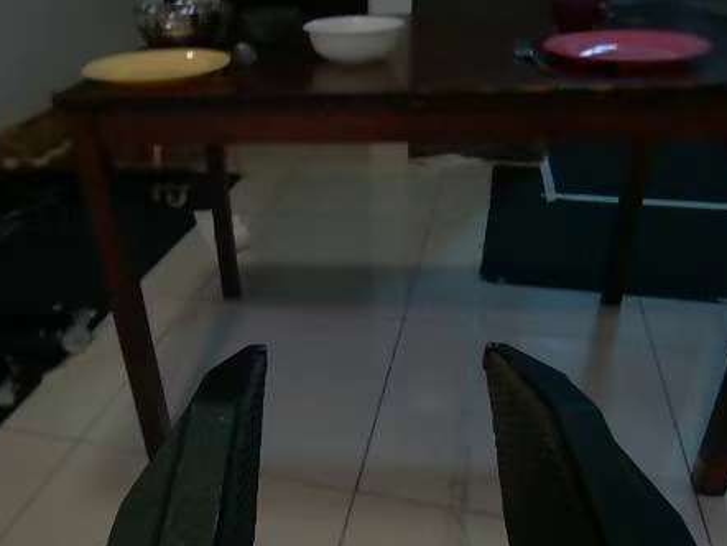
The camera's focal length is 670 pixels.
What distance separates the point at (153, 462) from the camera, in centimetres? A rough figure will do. 8 centimetres
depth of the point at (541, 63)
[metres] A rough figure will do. 0.88 metres
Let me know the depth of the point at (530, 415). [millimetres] 91 millimetres
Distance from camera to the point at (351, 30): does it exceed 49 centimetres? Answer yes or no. yes
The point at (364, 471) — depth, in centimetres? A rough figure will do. 113 centimetres
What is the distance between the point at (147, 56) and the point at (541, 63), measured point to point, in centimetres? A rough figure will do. 56 centimetres
